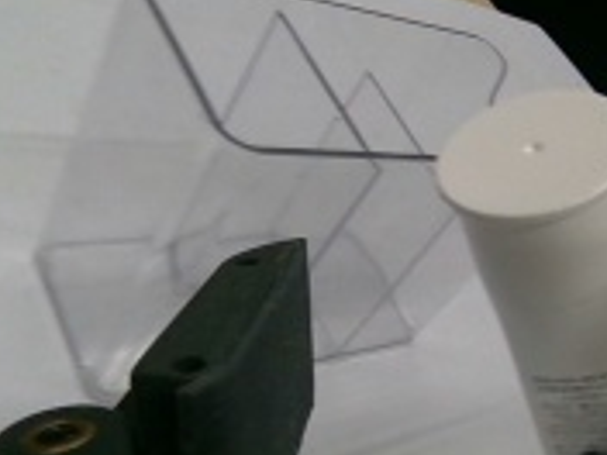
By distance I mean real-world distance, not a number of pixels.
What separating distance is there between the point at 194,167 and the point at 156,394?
0.100m

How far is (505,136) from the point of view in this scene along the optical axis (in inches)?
3.83

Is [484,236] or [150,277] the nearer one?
[484,236]

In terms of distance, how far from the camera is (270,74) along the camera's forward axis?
0.224 m

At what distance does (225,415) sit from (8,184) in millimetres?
214

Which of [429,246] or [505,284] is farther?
[429,246]

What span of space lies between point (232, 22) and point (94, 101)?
4.0cm

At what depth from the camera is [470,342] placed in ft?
1.030

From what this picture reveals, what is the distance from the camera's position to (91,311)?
225 mm

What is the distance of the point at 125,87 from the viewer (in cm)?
18.9

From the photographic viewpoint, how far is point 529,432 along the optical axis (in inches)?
11.42

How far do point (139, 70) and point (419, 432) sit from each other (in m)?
0.158

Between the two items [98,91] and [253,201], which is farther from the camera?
[98,91]

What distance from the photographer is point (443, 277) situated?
0.250m

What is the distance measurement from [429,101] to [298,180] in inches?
4.22

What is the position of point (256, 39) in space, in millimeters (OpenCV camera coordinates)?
(-11, -50, 213)

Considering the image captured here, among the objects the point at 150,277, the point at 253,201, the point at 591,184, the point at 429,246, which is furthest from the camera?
the point at 429,246

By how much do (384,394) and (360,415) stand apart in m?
0.016

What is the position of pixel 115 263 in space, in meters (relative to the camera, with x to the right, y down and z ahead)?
(-0.047, 0.010, 0.207)

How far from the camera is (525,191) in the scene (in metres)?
0.090

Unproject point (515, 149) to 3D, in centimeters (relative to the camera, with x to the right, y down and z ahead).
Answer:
(2.8, -1.0, 9.5)

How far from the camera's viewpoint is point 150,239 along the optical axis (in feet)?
0.610

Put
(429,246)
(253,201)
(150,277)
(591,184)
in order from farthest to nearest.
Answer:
(429,246) > (150,277) > (253,201) > (591,184)
